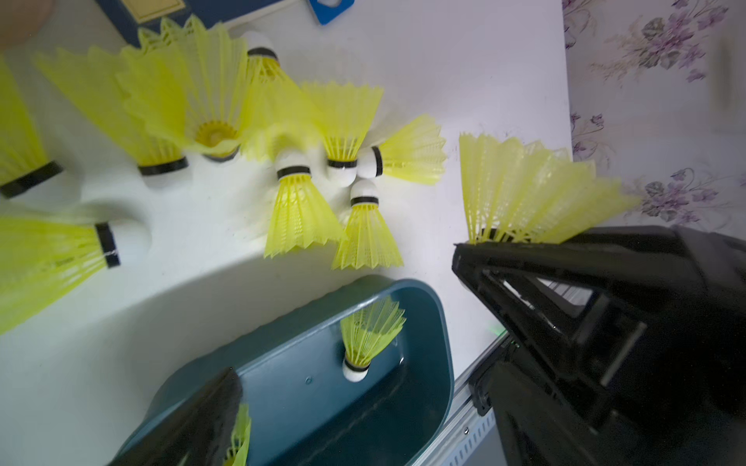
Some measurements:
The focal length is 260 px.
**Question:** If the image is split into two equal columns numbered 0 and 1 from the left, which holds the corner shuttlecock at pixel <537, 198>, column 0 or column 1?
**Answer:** column 1

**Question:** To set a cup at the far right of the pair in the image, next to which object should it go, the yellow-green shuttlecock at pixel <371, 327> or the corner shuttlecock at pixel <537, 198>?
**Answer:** the corner shuttlecock

